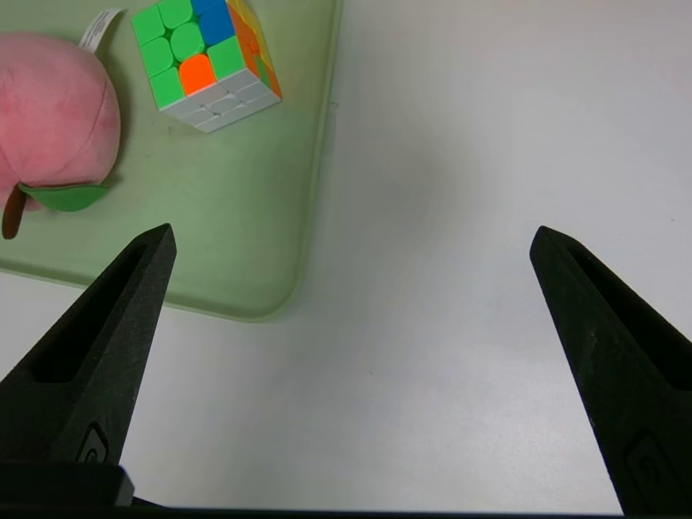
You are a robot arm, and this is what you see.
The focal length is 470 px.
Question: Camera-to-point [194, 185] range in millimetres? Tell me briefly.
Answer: Roughly 302 mm.

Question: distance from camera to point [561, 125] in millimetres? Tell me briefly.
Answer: Depth: 262 mm.

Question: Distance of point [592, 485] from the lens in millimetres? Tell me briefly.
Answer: 259 mm from the camera.

